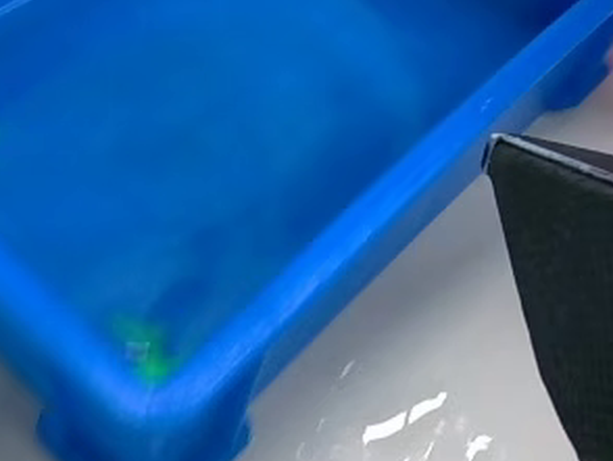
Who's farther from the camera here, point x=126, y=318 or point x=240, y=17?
Point x=240, y=17 is further away.
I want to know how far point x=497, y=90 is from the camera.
Roughly 0.228 m.
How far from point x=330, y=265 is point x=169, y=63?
My estimate is 0.141 m.
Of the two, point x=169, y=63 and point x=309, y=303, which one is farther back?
point x=169, y=63
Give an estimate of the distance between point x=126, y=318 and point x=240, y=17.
I'd say 0.144 m.
